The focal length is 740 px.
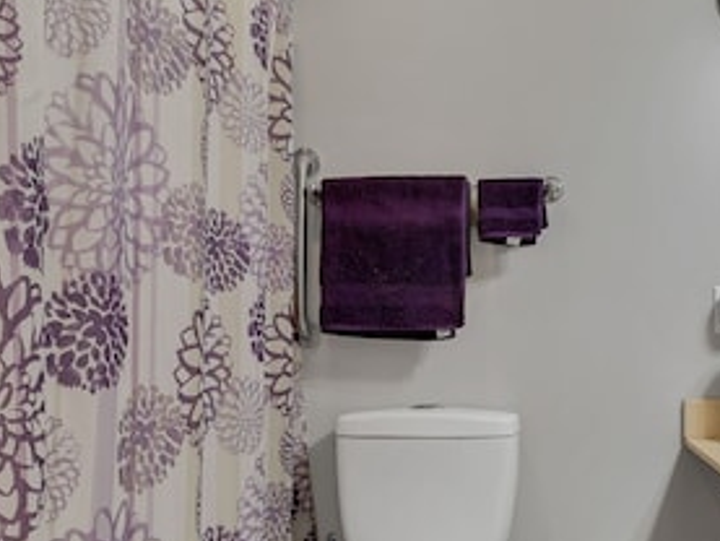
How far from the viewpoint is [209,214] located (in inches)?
53.9

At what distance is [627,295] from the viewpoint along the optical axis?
1.84 m

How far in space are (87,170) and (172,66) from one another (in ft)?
1.07

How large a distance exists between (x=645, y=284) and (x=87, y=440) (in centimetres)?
140

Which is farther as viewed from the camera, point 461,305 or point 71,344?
point 461,305

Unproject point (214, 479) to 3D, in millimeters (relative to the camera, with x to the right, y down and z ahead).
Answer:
(-260, 388, 1370)

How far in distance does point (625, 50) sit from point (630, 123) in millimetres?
189

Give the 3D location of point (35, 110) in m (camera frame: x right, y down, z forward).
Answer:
(-0.34, -0.17, 0.86)

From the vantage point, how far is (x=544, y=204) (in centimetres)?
184

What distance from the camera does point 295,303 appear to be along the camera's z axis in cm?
193

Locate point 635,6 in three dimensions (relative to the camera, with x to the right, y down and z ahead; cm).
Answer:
(72, -68, 189)

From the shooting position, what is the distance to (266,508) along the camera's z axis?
5.41 ft

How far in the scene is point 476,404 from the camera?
1.88m

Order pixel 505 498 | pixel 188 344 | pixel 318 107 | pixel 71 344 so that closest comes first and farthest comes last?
pixel 71 344 → pixel 188 344 → pixel 505 498 → pixel 318 107

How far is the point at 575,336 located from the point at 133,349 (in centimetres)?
117

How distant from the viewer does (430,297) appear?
6.07ft

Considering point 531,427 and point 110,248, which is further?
point 531,427

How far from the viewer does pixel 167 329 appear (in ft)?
3.92

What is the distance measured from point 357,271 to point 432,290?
0.66 ft

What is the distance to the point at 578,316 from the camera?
73.2 inches

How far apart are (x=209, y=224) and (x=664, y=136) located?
3.91 ft

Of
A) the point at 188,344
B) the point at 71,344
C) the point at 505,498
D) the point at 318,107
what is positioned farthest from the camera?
the point at 318,107

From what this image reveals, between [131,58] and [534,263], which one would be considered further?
[534,263]
